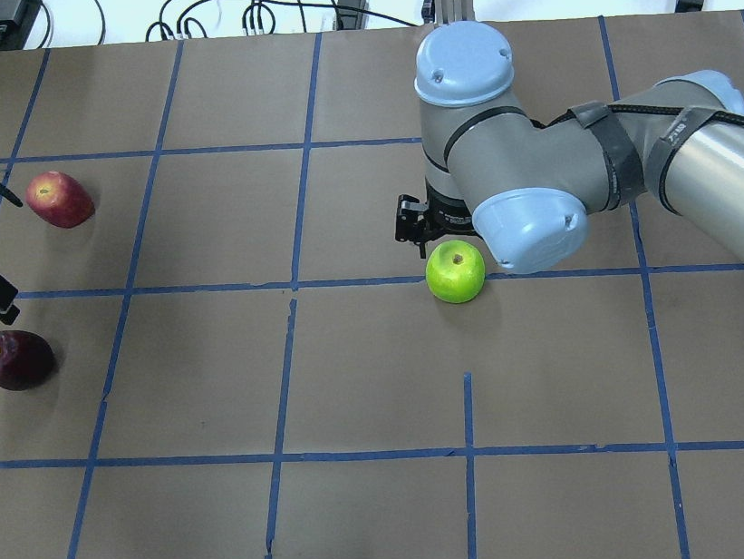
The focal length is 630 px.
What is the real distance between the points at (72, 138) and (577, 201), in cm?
93.5
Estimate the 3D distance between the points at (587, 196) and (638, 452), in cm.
42.8
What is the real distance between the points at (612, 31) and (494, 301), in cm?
52.4
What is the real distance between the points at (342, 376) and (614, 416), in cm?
35.5
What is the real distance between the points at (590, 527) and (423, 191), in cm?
51.4
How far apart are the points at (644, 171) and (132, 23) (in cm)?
116.4
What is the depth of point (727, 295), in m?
0.856
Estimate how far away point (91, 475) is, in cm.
80.1
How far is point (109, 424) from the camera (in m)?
0.828
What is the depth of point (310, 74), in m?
1.049
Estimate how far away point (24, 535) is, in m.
0.770
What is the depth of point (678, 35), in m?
1.042
